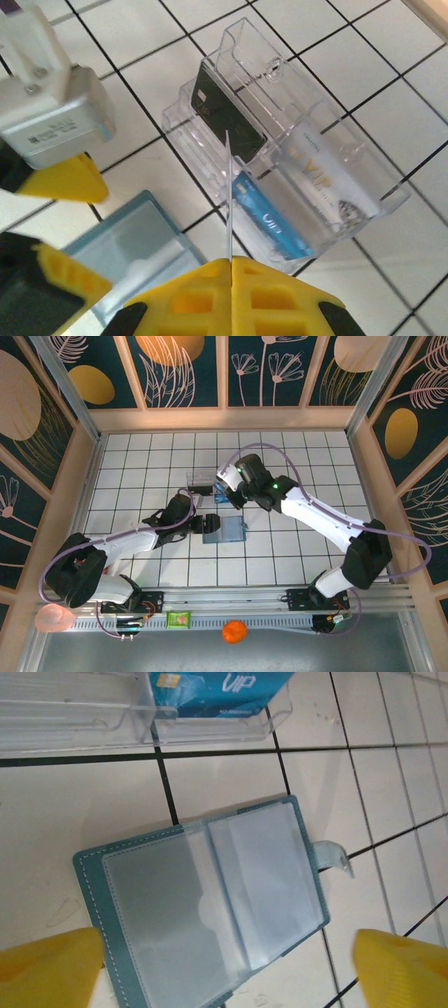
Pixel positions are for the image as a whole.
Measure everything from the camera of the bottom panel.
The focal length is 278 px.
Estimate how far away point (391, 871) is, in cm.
28.3
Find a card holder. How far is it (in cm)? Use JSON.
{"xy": [209, 910], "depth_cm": 15.6}
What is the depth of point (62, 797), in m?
0.131
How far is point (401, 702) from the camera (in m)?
0.350
